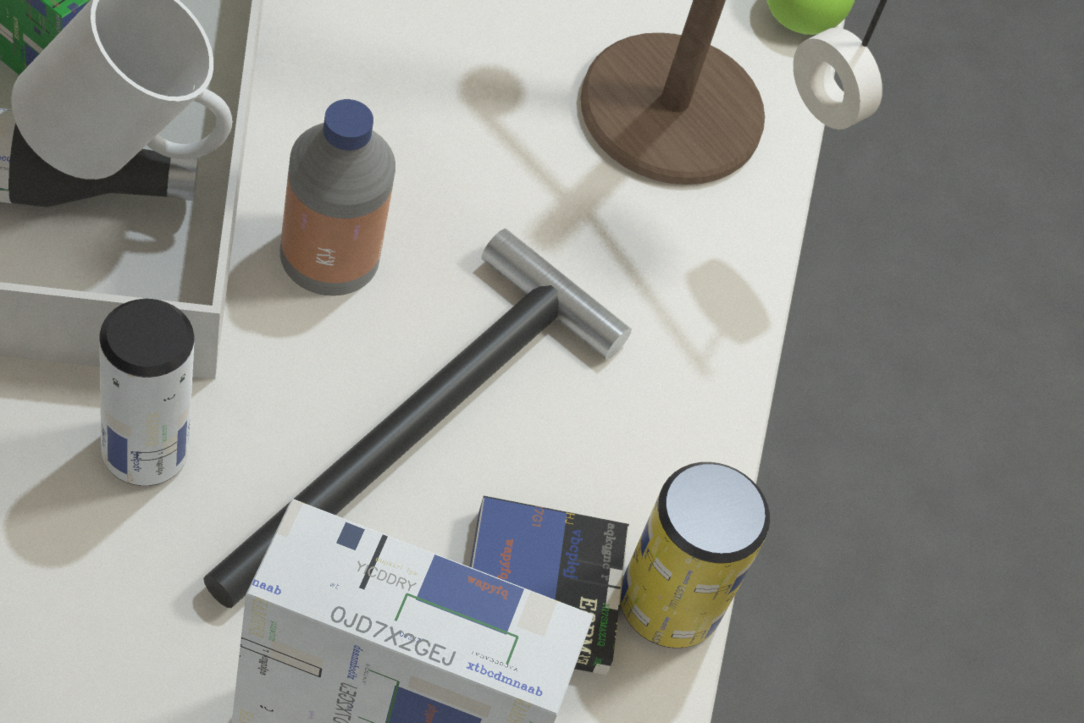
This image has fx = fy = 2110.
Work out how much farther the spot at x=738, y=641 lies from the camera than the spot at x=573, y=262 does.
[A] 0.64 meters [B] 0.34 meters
A
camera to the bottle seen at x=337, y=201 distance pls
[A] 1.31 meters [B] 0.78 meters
A
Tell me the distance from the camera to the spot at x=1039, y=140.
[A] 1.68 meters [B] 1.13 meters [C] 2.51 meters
C
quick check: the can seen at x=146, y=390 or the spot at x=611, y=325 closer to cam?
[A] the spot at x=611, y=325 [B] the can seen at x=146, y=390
B
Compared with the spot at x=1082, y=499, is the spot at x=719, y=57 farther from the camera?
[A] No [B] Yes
A
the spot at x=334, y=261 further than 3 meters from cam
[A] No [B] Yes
A
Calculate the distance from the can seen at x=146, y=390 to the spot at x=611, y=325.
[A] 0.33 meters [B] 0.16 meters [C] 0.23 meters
A
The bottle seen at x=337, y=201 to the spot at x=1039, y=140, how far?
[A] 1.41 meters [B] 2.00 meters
A
